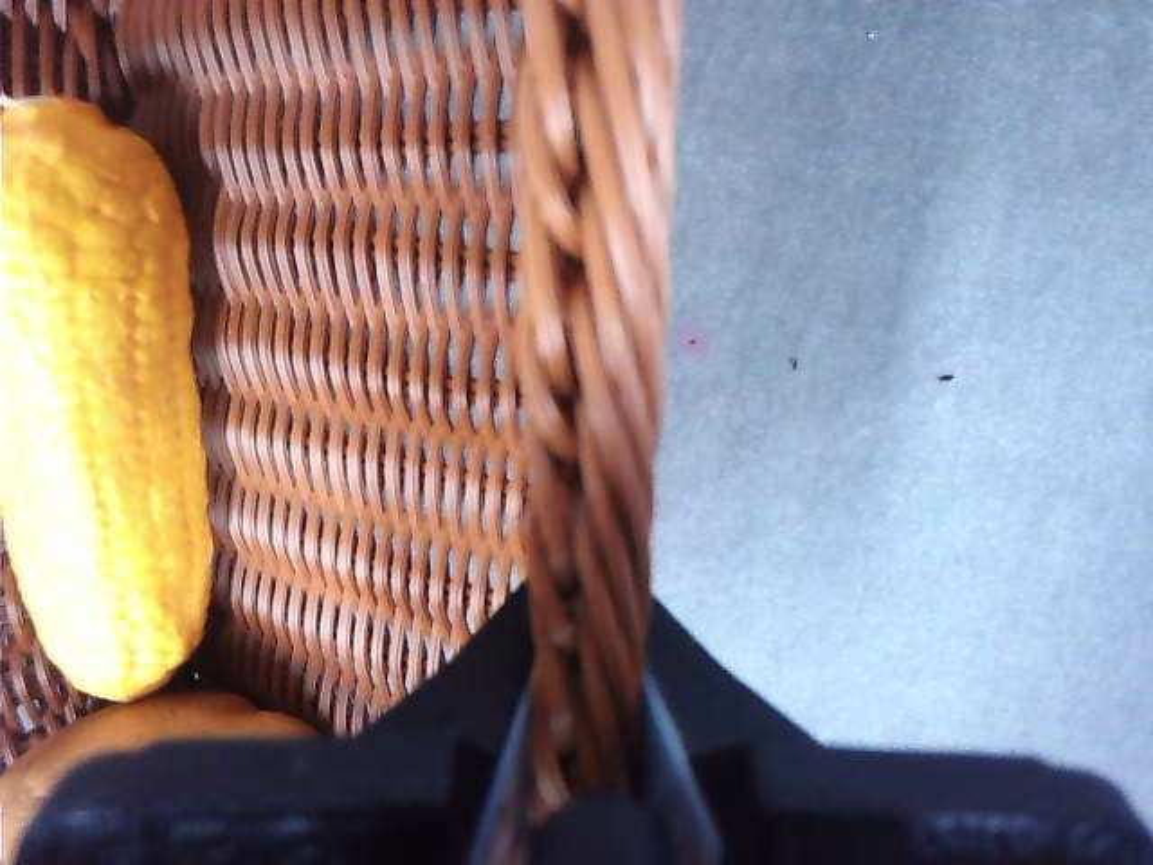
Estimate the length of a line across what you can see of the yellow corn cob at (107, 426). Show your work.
Physical span: about 13.8 cm
Endpoints: (107, 119), (107, 700)
Apparent span = 700 - 119 = 581 px
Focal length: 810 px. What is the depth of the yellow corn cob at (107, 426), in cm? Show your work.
Depth = focal length * physical span / apparent span = 810 * 13.8 / 581 = 19.2 cm
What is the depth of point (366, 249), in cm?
17.9
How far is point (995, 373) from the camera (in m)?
0.296
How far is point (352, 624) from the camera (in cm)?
19.3
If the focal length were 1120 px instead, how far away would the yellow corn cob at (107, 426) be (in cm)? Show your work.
Depth = focal length * physical span / apparent span = 1120 * 13.8 / 581 = 26.6 cm
